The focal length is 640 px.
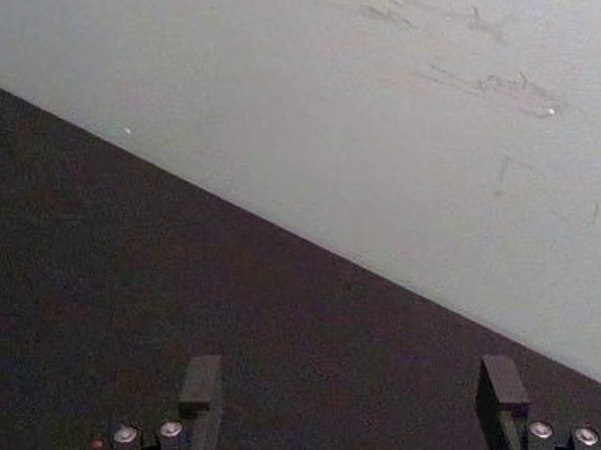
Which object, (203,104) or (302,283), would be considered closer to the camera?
(302,283)

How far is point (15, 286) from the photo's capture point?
335mm

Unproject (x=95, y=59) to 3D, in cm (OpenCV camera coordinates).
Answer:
(-14.9, -12.1, 46.1)

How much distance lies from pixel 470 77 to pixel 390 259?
0.140 metres

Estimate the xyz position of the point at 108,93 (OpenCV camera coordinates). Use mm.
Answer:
(-142, -98, 470)

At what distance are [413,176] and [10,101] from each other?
29.7 cm

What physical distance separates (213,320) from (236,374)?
0.122ft

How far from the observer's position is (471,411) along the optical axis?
0.364 m

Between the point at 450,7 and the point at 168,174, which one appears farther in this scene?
the point at 168,174

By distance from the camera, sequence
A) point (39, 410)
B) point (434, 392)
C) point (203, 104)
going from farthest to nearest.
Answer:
point (203, 104) → point (434, 392) → point (39, 410)

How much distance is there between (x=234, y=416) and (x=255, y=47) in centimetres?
23.4

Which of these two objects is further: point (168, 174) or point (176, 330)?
point (168, 174)

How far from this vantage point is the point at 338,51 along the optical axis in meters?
0.403

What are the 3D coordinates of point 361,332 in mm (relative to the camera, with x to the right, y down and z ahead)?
(37, 64, 389)

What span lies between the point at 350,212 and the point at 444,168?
0.243 feet

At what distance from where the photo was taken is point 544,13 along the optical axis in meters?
0.354

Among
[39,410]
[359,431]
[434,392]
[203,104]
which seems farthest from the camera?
[203,104]

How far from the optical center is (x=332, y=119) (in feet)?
1.390

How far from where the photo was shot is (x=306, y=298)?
398 mm

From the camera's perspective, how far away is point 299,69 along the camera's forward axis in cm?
41.6

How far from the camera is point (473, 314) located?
45.2 cm

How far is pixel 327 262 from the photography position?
1.422 ft

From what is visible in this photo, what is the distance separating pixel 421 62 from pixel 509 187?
98mm
